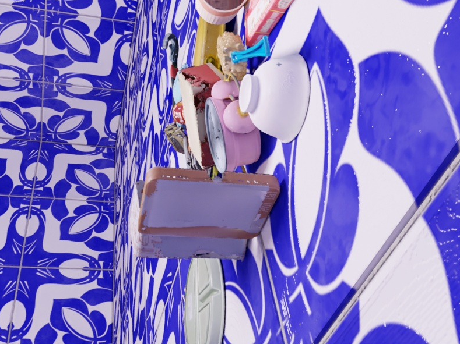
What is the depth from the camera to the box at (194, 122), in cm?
90.7
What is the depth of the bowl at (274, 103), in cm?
69.7
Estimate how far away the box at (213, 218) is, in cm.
78.8
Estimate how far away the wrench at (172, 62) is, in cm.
135.2
